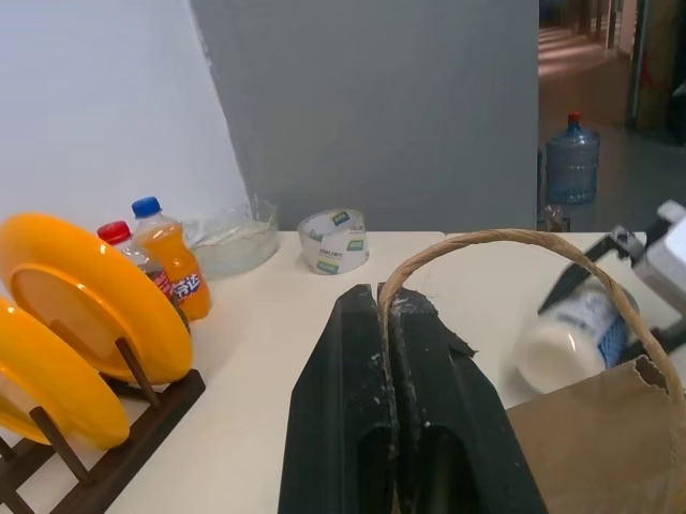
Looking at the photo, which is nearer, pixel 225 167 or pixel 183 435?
pixel 183 435

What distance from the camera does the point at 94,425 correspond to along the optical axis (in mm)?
295

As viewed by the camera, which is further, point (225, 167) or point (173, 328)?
point (225, 167)

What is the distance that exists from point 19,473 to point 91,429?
110mm

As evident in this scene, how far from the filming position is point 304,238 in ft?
1.796

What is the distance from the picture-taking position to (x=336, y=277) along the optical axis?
1.769ft

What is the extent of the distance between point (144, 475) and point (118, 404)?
0.068 metres

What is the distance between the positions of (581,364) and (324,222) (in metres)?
0.373

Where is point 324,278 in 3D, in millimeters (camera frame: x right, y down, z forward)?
(-24, 24, 545)

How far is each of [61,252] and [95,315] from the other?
0.053 m

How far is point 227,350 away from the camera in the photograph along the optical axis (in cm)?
44.8

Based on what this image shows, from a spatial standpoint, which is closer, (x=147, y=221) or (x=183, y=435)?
(x=183, y=435)

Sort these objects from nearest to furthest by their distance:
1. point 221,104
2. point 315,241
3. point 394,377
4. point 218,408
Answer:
point 394,377 → point 218,408 → point 315,241 → point 221,104

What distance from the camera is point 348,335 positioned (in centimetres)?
7.2

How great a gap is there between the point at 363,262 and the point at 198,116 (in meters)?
0.383

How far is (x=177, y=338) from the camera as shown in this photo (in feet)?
1.145

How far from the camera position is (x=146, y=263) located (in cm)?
43.9

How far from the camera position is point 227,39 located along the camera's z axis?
0.683 metres

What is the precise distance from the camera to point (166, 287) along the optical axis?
0.450 m

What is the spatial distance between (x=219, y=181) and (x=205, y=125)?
0.311ft

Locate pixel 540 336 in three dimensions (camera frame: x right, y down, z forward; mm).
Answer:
(135, 52, 288)

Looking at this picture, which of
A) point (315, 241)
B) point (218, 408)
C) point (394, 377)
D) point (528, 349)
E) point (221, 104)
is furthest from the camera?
point (221, 104)

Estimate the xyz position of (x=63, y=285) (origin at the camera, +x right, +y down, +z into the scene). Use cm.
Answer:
(-20.2, 1.8, 30.4)
